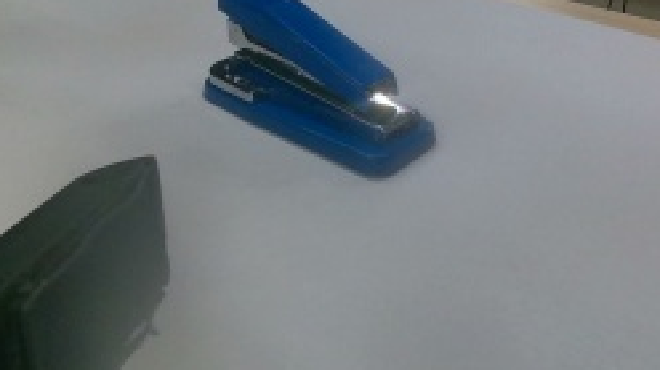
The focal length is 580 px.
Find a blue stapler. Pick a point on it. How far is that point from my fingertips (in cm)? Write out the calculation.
Where the fingertips would meet: pixel (422, 174), depth ≈ 11.2 cm
Blue stapler: pixel (302, 81), depth ≈ 29.7 cm
Ahead = object depth − fingertip depth = 29.7 − 11.2 = 18.5 cm
Right of the fingertips ≈ -4.7 cm
Down from the fingertips ≈ -3.7 cm
Total distance = √(ahead² + right² + down²) = √(18.5² + (-4.7)² + (-3.7)²) = 19.4 cm
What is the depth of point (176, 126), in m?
0.300
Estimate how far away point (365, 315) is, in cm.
19.7
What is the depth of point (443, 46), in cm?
39.7
